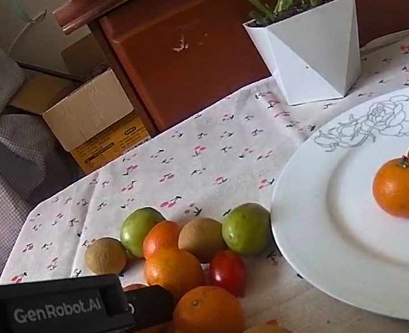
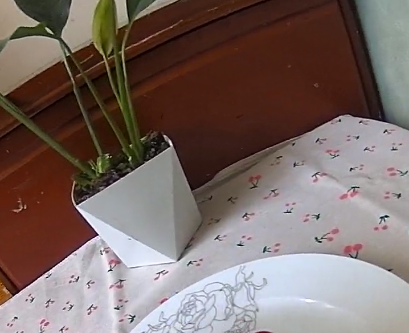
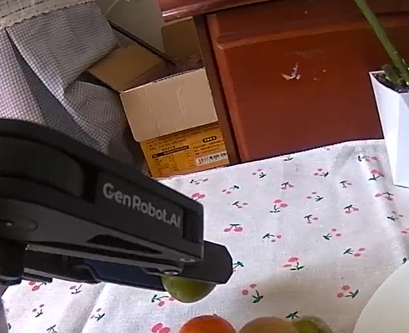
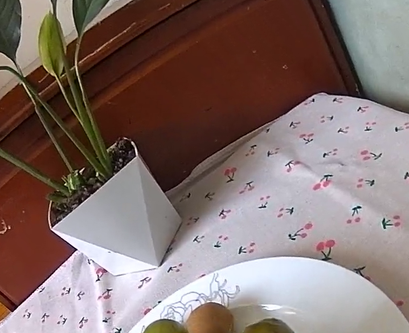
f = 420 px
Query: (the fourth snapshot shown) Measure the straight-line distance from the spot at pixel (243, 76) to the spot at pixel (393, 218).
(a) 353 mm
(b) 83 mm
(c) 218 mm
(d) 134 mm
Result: c
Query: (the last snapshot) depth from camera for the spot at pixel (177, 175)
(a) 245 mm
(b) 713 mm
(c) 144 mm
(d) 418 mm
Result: d
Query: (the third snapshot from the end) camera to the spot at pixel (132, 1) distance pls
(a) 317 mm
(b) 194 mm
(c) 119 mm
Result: a
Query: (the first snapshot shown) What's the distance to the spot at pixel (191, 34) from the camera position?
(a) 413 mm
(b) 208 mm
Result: a
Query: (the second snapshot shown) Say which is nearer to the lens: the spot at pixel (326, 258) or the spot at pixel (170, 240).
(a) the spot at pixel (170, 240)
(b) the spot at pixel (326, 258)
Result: b
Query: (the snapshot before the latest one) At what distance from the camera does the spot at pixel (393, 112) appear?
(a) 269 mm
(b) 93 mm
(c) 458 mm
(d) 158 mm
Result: a
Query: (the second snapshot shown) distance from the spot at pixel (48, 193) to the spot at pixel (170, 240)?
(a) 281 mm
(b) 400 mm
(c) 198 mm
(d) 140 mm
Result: d
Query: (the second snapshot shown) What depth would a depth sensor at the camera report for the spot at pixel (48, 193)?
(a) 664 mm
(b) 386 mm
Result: b
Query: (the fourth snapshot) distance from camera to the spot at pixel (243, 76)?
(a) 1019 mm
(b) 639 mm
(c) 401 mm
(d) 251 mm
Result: c
